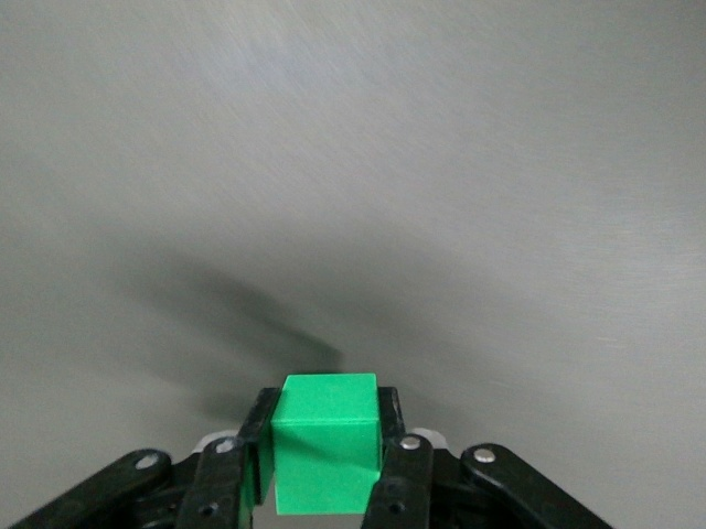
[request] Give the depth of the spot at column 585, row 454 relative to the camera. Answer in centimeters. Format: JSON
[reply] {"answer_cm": 20.3}
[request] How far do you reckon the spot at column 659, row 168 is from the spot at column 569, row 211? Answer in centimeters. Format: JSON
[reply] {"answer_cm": 4.1}
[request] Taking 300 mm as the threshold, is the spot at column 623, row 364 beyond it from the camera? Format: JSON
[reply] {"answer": false}
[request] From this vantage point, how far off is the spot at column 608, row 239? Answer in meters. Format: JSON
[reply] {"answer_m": 0.178}
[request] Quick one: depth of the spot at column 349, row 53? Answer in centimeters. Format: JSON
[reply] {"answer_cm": 15.1}
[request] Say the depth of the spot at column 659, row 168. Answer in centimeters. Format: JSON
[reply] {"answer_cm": 17.3}
